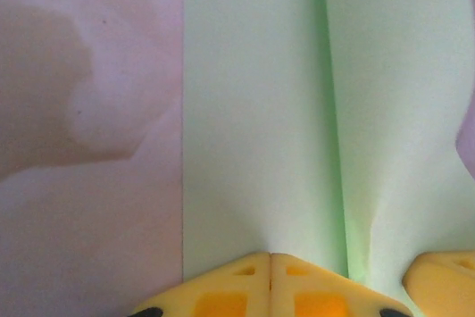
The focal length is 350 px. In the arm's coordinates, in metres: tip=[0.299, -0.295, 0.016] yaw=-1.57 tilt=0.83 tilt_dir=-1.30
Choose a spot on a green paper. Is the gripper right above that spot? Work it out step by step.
Green paper: pixel (262, 182)
Where the gripper would land: (264, 267)
Offset right in the image ≈ -0.002 m
Offset up in the image ≈ 0.026 m
Image right, in the arm's axes = (cos(yaw), sin(yaw)) = (cos(-1.57), sin(-1.57)) = (0.001, -1.000)
Image up, in the arm's axes = (-sin(yaw), cos(yaw)) = (1.000, 0.001)
Move = offset right × image right + offset up × image up = -0.002 × (0.001, -1.000) + 0.026 × (1.000, 0.001) = (0.026, 0.002) m
Target = tip + move = (0.299, -0.295) + (0.026, 0.002) = (0.325, -0.293) m
Distance to move = √(0.026² + 0.002²) = 0.026 m
Lined up (within 0.02 m)? 0.026 ≥ 0.02, so no
